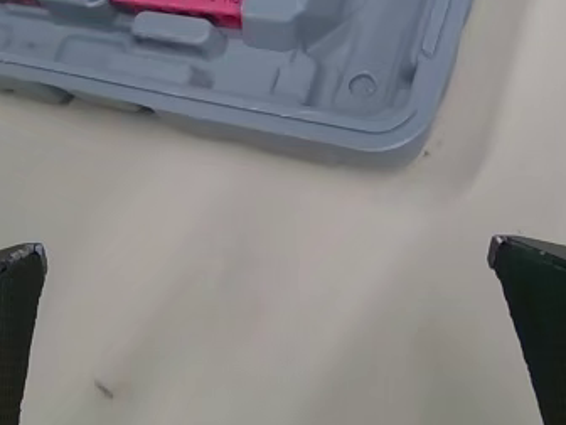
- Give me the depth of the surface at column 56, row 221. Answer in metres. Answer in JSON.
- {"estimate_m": 0.200}
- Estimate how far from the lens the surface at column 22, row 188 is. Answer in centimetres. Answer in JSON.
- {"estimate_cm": 20.8}
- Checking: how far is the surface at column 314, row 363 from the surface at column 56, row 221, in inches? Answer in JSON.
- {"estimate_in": 3.6}
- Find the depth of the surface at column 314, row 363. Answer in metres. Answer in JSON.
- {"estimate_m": 0.174}
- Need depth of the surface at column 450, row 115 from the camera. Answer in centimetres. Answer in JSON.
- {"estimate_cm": 18.9}
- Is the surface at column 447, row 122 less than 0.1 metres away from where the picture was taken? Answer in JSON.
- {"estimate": false}
